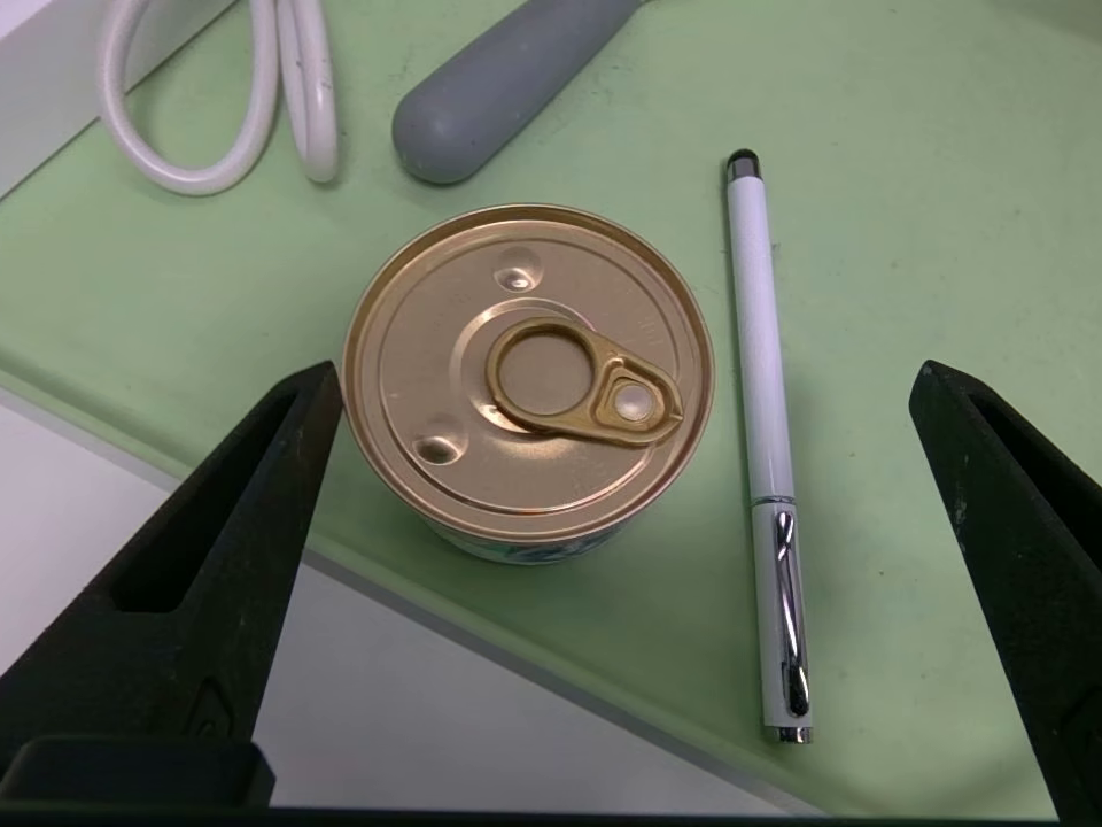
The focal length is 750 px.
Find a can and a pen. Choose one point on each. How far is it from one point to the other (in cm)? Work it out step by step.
Can: pixel (528, 368), depth: about 13.6 cm
Pen: pixel (761, 345), depth: about 17.0 cm
Gap in the image plane: about 5.2 cm
Depth gap = 17.0 - 13.6 = 3.4 cm
Distance = sqrt(gap in the image plane^2 + depth gap^2) = sqrt(5.2^2 + 3.4^2) = 6.2 cm
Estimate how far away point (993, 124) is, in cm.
20.5
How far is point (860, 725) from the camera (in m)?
0.149
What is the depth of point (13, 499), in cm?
16.1
